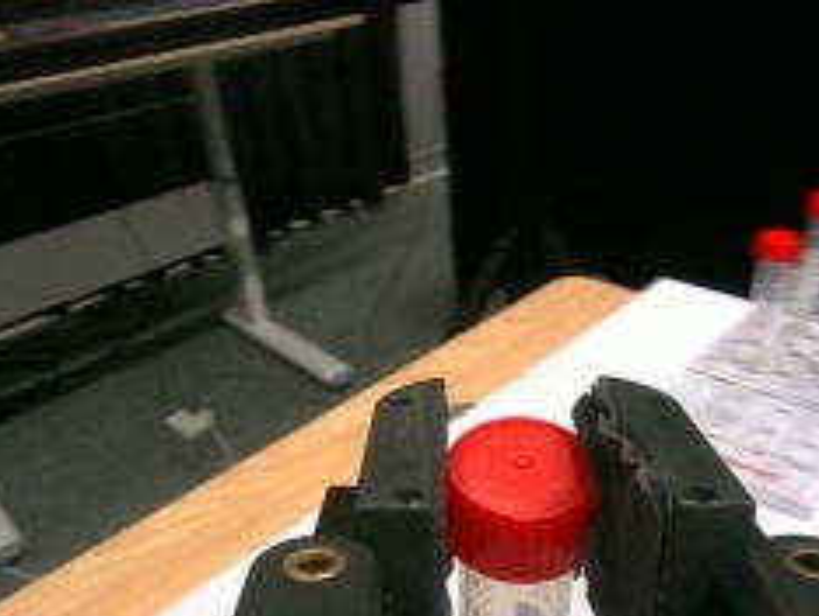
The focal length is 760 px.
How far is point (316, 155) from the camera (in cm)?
240.5
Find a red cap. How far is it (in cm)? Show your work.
Position in the image: (516, 463)
Edges: (521, 418), (521, 582)
Size in pixels = 582 − 418 = 164 px
True size ≈ 1.9 cm
Distance = focal length × true size ÷ size in pixels = 760 × 1.9 ÷ 164 = 8.8 cm
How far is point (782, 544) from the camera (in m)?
0.074
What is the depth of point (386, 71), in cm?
247.4
